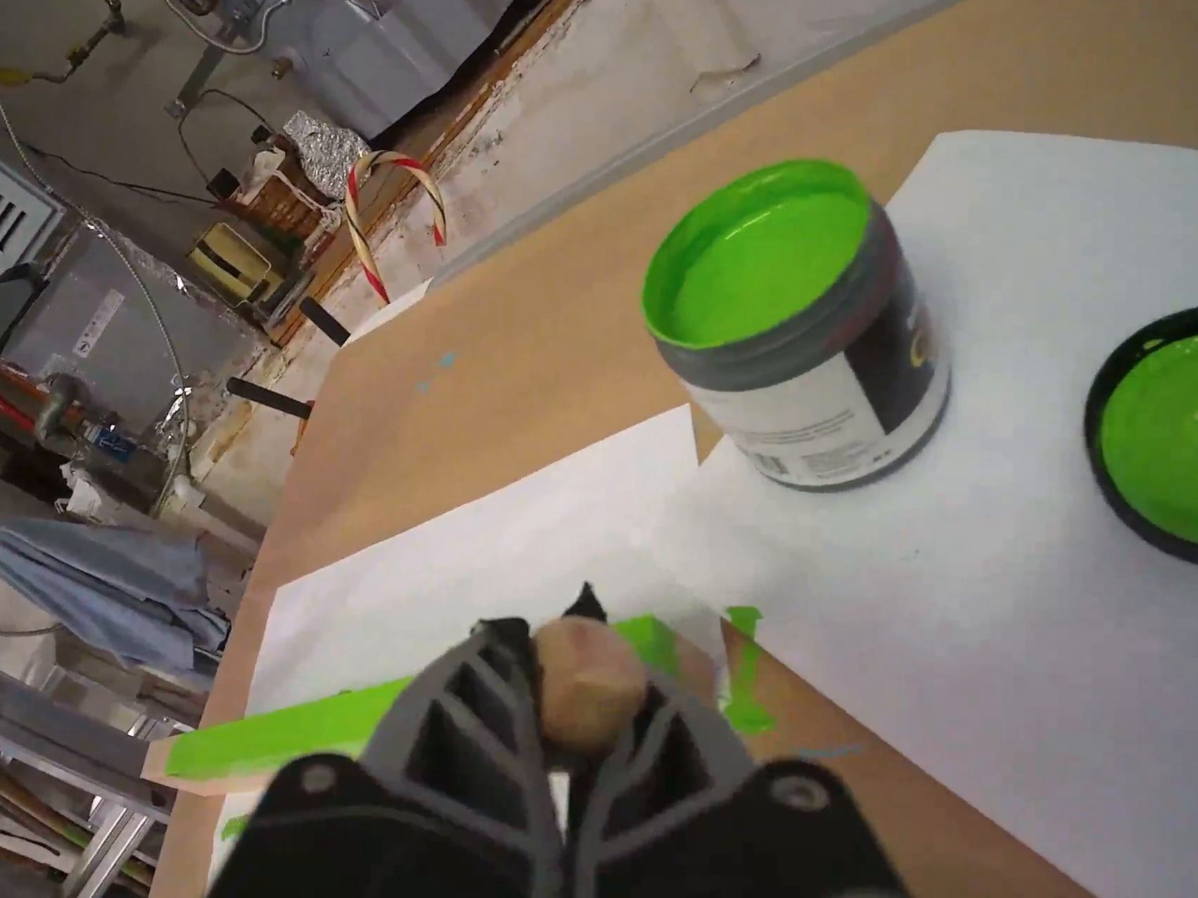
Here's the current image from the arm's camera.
Is the breadth of the paint can at (784, 308) smaller than 1in?
no
How long would the paint can at (784, 308) be if I held it up to a ruler? In inches, please.
I make the paint can at (784, 308) about 3.9in.
